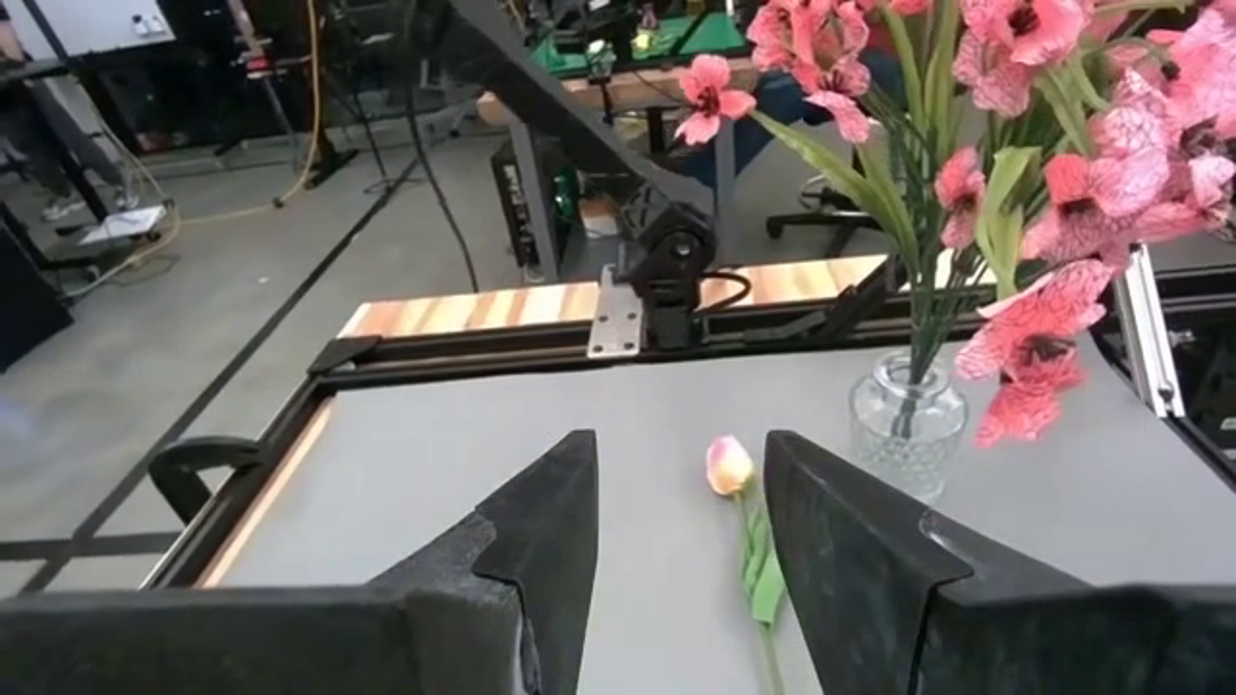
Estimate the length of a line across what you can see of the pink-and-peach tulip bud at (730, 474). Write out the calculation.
True span ~ 4.2 cm
Edge pixels: (730, 437), (730, 495)
Span in the image = 495 - 437 = 58 px
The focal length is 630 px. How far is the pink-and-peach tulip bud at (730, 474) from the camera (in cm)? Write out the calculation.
Distance from the camera = focal length * true span / span in the image = 630 * 4.2 / 58 = 45.6 cm
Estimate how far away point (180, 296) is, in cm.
297.5
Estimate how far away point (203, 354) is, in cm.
249.8
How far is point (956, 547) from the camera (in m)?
0.065
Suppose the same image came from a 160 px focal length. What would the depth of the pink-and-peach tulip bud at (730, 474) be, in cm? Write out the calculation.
Distance from the camera = focal length * true span / span in the image = 160 * 4.2 / 58 = 11.6 cm
